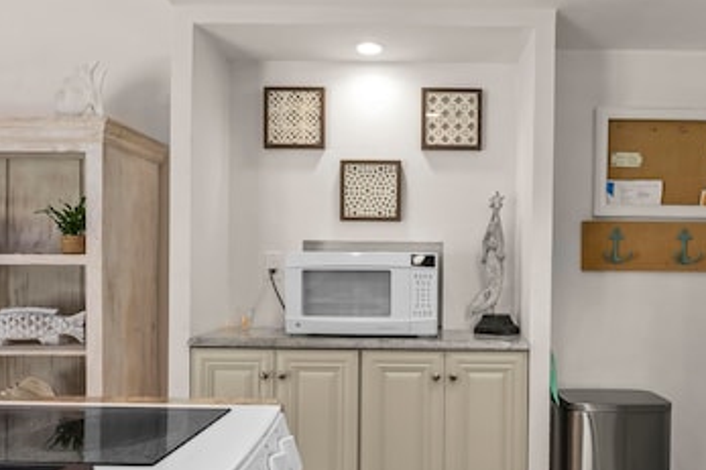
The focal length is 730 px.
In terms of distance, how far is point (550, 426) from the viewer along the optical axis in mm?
2752

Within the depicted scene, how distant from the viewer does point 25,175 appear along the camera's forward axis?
10.5 ft

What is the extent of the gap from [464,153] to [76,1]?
1796 millimetres

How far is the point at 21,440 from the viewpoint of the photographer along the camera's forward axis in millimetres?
1157

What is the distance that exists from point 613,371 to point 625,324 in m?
0.22

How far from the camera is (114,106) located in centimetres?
329

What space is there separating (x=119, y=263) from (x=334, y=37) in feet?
3.93

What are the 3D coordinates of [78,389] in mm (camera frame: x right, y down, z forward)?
(-1125, 644, 3174)

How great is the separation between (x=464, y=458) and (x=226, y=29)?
190 centimetres

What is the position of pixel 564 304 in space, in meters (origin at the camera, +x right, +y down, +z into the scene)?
(0.96, 0.31, 3.22)

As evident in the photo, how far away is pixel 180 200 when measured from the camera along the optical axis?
2.91 meters

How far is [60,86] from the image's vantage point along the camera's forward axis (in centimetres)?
327

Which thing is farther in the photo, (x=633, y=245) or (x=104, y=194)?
(x=633, y=245)

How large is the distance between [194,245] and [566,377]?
1714 millimetres

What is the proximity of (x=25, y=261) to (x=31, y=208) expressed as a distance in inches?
21.1

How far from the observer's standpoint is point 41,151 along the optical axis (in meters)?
2.72

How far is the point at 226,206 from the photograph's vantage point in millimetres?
3329

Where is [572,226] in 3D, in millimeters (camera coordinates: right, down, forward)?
(997, -37, 3217)

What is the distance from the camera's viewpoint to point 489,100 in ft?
10.7

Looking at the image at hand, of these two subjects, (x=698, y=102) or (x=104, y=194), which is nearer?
(x=104, y=194)
